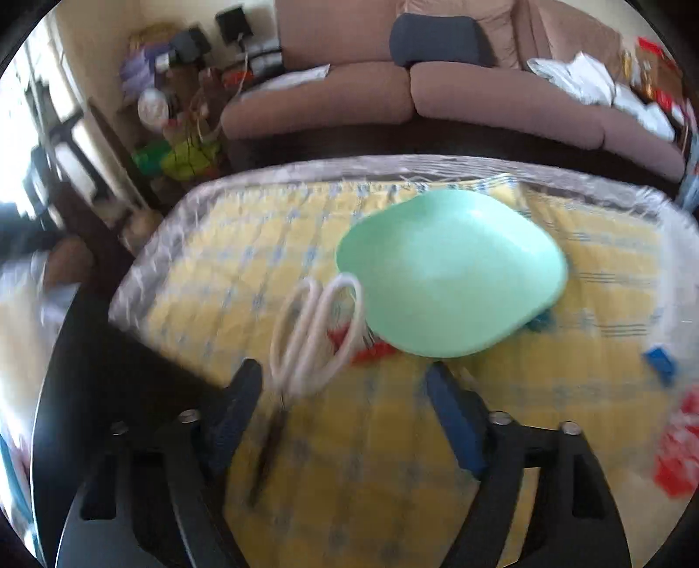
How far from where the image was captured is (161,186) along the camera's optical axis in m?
1.01

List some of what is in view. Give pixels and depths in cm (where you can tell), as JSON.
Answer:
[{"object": "scissors", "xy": [314, 332]}, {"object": "yellow cloth", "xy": [393, 437], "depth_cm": 12.2}]

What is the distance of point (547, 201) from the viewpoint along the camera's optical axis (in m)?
0.20

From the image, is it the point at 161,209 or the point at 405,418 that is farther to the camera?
the point at 161,209

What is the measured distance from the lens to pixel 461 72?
0.56m

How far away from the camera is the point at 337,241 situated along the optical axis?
210 mm

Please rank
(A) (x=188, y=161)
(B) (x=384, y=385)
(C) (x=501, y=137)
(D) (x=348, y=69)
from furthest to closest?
(A) (x=188, y=161)
(D) (x=348, y=69)
(C) (x=501, y=137)
(B) (x=384, y=385)

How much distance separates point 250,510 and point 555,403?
0.600 ft

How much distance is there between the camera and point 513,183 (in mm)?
190

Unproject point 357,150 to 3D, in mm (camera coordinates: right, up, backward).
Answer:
(43, 429, -747)

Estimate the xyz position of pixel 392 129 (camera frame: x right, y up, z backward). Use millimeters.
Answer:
(140, 460, -663)

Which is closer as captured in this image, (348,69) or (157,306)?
(157,306)

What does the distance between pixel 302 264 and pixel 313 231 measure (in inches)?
1.44

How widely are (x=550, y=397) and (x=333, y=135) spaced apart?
2.681ft

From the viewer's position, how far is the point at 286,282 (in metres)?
0.20

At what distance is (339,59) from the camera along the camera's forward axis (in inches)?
33.91

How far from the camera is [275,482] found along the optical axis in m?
0.12

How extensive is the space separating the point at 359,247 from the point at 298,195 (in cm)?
12.1
